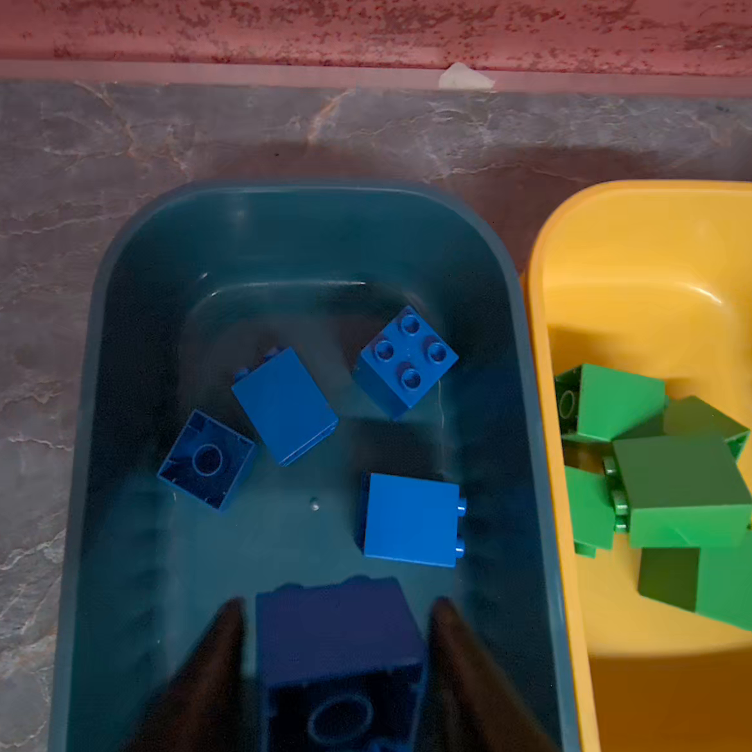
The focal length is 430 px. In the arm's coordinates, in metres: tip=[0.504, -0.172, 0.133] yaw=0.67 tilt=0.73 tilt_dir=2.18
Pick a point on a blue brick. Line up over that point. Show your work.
Blue brick: pixel (406, 356)
Going straight down, the gripper lands at: (318, 558)
Gap right in the picture ≈ 0.037 m
Gap up in the picture ≈ 0.080 m
Picture right, in the arm's axes = (cos(yaw), sin(yaw)) = (cos(0.67), sin(0.67)) = (0.784, 0.621)
Picture up, in the arm's axes = (-sin(yaw), cos(yaw)) = (-0.621, 0.784)
Move = gap right × picture right + gap up × picture up = 0.037 × (0.784, 0.621) + 0.080 × (-0.621, 0.784) = (-0.021, 0.086) m
New position = tip + move = (0.504, -0.172) + (-0.021, 0.086) = (0.483, -0.086) m
Length of the move = √((-0.021)² + 0.086²) = 0.089 m
Lined up to begin with (within 0.02 m)? 0.089 ≥ 0.02, so no
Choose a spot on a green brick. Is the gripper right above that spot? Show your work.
Green brick: pixel (681, 480)
Going straight down, the gripper lands at: (318, 558)
Gap right in the picture ≈ 0.141 m
Gap up in the picture ≈ 0.030 m
Picture right, in the arm's axes = (cos(yaw), sin(yaw)) = (cos(0.67), sin(0.67)) = (0.784, 0.621)
Picture up, in the arm's axes = (-sin(yaw), cos(yaw)) = (-0.621, 0.784)
Move = gap right × picture right + gap up × picture up = 0.141 × (0.784, 0.621) + 0.030 × (-0.621, 0.784) = (0.092, 0.111) m
New position = tip + move = (0.504, -0.172) + (0.092, 0.111) = (0.596, -0.061) m
Length of the move = √(0.092² + 0.111²) = 0.144 m
Lined up (within 0.02 m)? 0.144 ≥ 0.02, so no
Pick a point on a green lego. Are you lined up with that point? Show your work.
Green lego: pixel (715, 581)
Going straight down, the gripper lands at: (318, 558)
Gap right in the picture ≈ 0.165 m
Gap up in the picture ≈ -0.009 m
Picture right, in the arm's axes = (cos(yaw), sin(yaw)) = (cos(0.67), sin(0.67)) = (0.784, 0.621)
Picture up, in the arm's axes = (-sin(yaw), cos(yaw)) = (-0.621, 0.784)
Move = gap right × picture right + gap up × picture up = 0.165 × (0.784, 0.621) + (-0.009) × (-0.621, 0.784) = (0.135, 0.095) m
New position = tip + move = (0.504, -0.172) + (0.135, 0.095) = (0.639, -0.077) m
Length of the move = √(0.135² + 0.095²) = 0.165 m
Lined up (within 0.02 m)? 0.165 ≥ 0.02, so no
